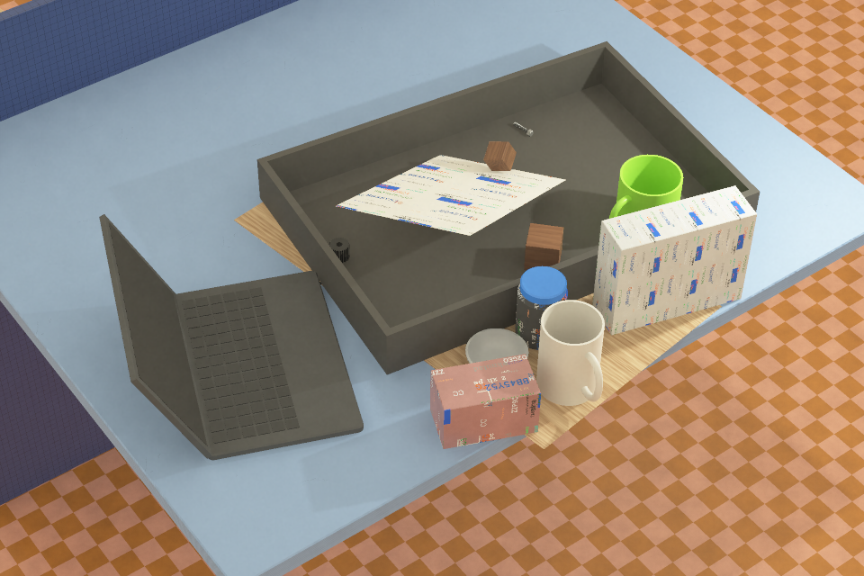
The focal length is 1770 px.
| the mug at x=571, y=353 physical width | 0.08 m. |
| width of the box at x=673, y=259 | 0.22 m. |
| camera depth of the cube at x=543, y=246 | 2.47 m. |
| range to the gear | 2.50 m. |
